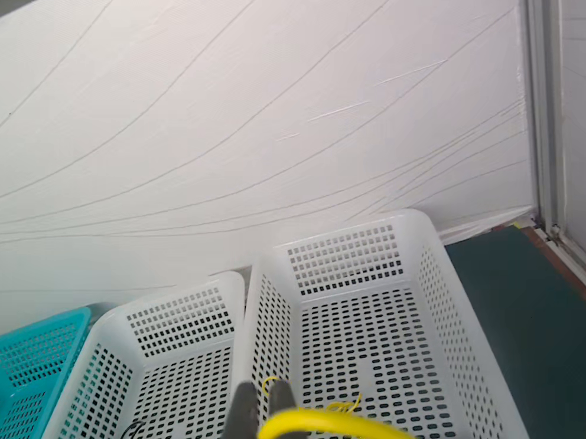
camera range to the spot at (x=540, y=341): 509 millimetres.
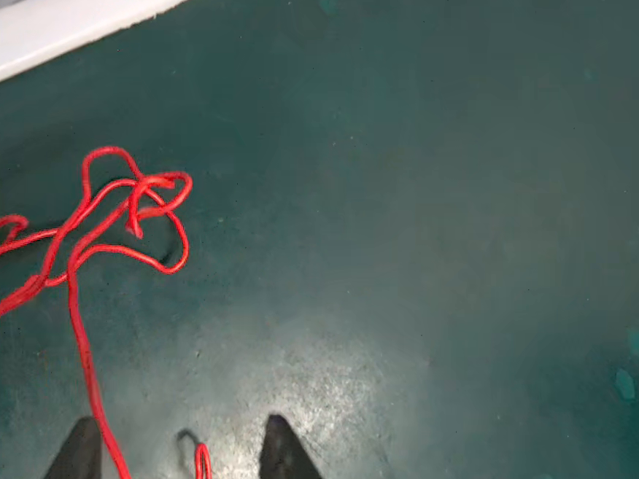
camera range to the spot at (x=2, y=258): 190 millimetres.
